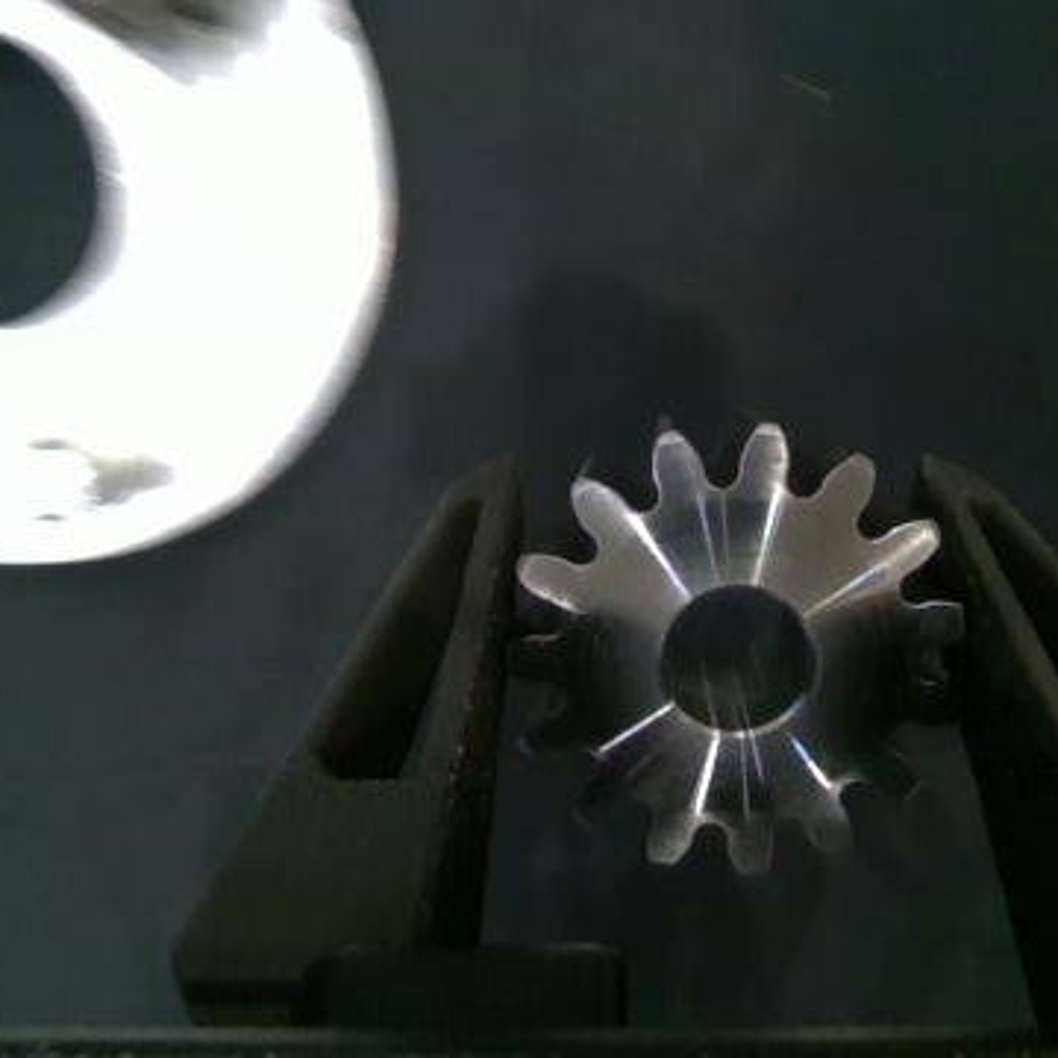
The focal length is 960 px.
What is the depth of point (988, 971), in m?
0.211
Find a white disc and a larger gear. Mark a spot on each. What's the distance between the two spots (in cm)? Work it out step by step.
White disc: pixel (48, 439), depth ≈ 17.7 cm
Larger gear: pixel (762, 680), depth ≈ 9.9 cm
Gap in the image plane ≈ 12.7 cm
Depth gap = 17.7 - 9.9 = 7.8 cm
Total distance = √(gap in the image plane² + depth gap²) = √(12.7² + 7.8²) = 14.9 cm
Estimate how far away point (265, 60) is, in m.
0.166
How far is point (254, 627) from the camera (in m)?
0.192
